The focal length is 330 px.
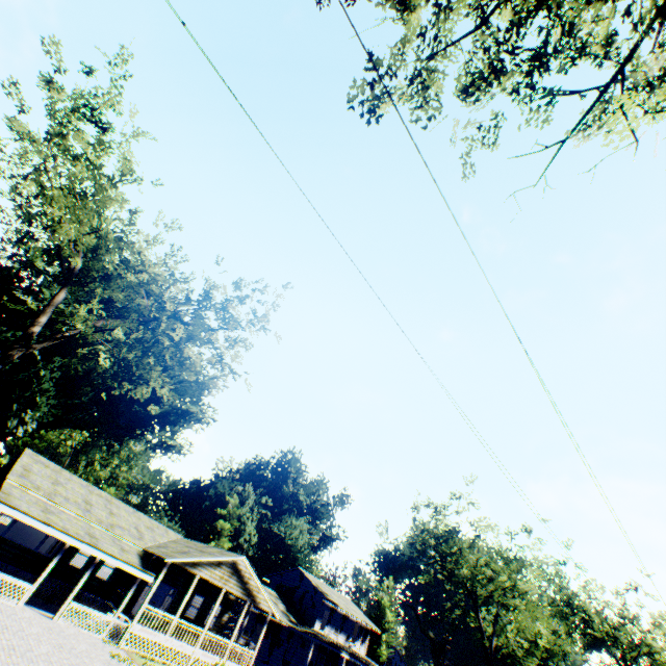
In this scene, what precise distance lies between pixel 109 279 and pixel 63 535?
15145mm

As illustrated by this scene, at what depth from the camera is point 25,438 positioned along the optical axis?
65000mm

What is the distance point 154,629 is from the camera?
22.4 meters

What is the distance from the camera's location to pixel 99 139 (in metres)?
17.2

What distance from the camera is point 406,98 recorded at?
1021 cm

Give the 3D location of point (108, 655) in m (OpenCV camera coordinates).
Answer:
(-11.45, 16.44, 17.00)

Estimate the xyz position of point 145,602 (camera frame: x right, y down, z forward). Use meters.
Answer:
(-11.79, 16.89, 20.91)

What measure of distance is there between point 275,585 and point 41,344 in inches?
1733

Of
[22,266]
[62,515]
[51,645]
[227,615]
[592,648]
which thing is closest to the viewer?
[51,645]

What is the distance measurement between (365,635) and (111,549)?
122 ft

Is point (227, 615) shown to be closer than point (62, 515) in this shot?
No

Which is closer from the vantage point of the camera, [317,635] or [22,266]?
[317,635]

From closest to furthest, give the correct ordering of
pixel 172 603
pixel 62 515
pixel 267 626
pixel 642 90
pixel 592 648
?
pixel 642 90 < pixel 62 515 < pixel 172 603 < pixel 267 626 < pixel 592 648

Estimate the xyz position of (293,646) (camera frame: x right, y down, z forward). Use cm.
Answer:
(-412, 3312, 3516)

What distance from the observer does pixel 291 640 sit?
34969 millimetres

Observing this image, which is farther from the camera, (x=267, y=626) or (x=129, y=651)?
(x=267, y=626)

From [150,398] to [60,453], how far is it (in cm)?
4168

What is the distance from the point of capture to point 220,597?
2411 centimetres

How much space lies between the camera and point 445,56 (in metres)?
10.2

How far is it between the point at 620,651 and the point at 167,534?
64724 mm

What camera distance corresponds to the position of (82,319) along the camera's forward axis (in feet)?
51.2

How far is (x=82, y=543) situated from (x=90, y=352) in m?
12.7

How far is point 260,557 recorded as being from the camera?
183 feet
